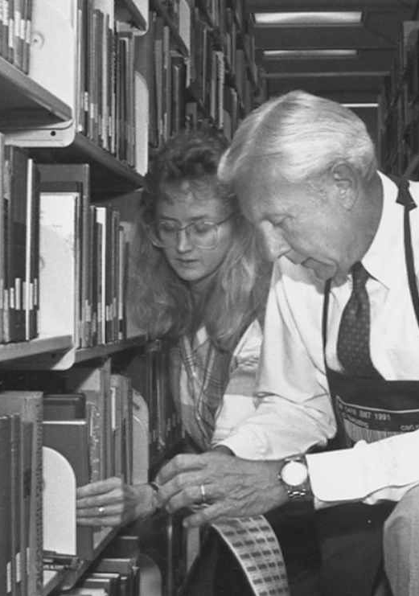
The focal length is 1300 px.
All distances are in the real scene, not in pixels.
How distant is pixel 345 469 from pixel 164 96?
5.56 ft

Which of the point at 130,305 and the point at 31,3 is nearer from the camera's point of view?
the point at 31,3

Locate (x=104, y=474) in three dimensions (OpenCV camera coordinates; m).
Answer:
(-0.18, 0.31, 2.28)

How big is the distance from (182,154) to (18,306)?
3.11ft

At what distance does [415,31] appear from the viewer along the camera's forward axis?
730 centimetres

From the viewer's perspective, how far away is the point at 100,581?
2298 mm

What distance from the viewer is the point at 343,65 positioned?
10.6 metres

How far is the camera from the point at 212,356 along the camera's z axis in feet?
9.16

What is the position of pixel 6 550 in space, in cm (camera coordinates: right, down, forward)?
(-25, 31, 159)

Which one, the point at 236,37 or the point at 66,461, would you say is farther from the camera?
the point at 236,37

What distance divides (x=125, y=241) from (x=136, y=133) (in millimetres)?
356

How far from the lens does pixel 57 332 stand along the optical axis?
2014mm

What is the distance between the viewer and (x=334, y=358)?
2132 mm

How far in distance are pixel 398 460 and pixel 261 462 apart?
266 millimetres

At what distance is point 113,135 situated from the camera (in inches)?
101

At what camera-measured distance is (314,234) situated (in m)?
1.97

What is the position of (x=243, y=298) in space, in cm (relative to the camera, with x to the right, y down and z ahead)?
(7, 0, 269)

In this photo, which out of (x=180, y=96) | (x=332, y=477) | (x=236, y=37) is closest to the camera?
(x=332, y=477)

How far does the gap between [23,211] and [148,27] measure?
139cm

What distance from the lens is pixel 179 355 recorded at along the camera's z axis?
288 centimetres

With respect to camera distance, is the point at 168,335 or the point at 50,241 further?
the point at 168,335

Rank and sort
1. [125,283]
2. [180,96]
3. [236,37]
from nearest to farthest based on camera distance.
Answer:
[125,283] → [180,96] → [236,37]

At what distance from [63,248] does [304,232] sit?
0.36 meters
